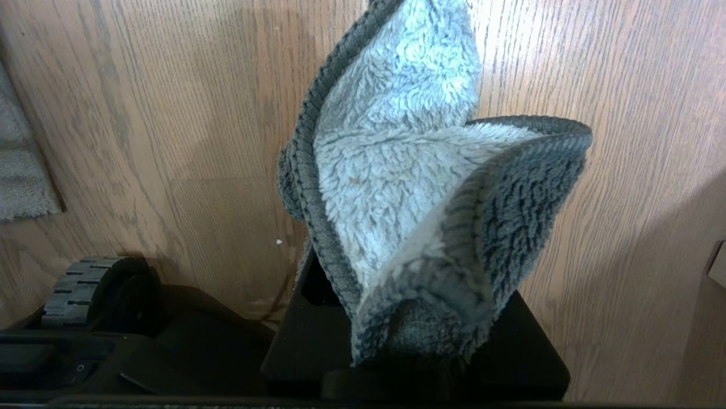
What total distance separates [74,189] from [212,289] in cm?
21.9

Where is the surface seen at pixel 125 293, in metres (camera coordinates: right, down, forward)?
(-0.296, 0.114, 0.449)

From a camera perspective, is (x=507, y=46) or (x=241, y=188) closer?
(x=507, y=46)

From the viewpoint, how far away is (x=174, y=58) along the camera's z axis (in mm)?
410

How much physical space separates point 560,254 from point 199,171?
0.496 meters

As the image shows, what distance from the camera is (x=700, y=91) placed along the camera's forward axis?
0.424m

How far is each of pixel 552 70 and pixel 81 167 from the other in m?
0.580

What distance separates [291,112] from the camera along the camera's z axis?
43.3cm

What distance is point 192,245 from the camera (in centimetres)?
50.1

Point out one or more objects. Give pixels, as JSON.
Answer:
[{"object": "cloth", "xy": [420, 193]}]

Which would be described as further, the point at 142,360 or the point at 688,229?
the point at 688,229

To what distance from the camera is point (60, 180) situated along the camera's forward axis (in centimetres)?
46.6

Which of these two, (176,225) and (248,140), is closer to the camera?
(248,140)

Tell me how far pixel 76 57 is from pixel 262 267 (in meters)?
0.327

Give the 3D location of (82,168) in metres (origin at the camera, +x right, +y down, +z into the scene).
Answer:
(-0.356, -0.040, 0.459)

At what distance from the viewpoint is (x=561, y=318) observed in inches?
21.82

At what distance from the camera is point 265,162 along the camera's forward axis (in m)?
0.456

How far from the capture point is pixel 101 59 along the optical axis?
1.348 feet
